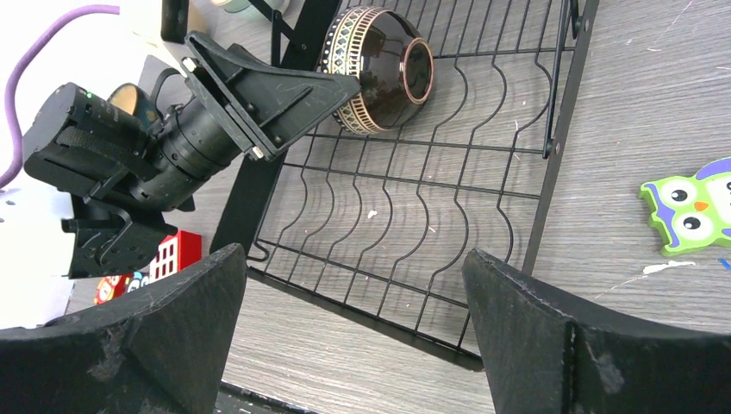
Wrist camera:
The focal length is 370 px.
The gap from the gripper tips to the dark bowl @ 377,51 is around 19.8 centimeters.
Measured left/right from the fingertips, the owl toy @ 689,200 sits 20.9 centimeters to the right.
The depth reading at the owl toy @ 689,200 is 23.1 centimeters.
